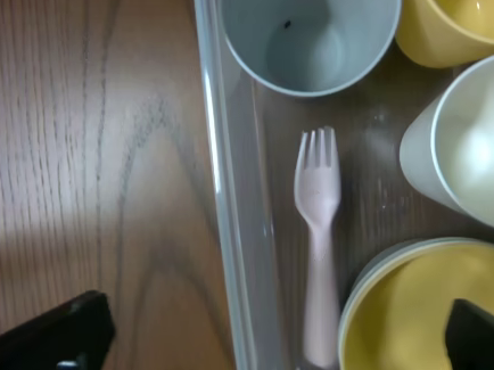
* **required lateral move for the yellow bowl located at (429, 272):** right
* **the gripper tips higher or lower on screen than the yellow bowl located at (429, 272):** lower
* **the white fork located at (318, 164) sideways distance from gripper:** 2.7 cm right
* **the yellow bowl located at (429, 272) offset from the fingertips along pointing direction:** 11.2 cm
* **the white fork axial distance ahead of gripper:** 14.8 cm
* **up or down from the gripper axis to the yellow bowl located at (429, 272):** down
